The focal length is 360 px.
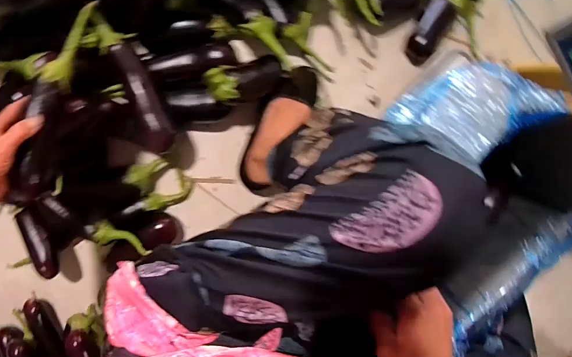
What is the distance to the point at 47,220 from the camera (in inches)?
21.53

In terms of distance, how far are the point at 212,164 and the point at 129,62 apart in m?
0.232

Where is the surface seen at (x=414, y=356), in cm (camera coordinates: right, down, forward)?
(12.8, 15.6, 28.9)

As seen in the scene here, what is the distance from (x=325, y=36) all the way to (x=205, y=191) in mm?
369

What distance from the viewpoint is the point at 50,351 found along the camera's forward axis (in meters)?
0.604

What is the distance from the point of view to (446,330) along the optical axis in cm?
29.8

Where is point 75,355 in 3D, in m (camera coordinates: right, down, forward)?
(-0.411, 0.356, 0.562)

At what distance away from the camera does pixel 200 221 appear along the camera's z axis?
25.39 inches

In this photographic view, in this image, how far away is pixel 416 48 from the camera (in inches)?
24.55

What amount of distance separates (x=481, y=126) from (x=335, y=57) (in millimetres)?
326

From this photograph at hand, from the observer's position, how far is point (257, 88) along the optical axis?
558 mm

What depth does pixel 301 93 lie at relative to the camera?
0.622 metres

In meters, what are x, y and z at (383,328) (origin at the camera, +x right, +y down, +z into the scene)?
(0.100, 0.137, 0.312)

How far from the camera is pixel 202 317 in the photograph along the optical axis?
0.316 meters

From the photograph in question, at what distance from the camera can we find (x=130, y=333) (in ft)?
1.034
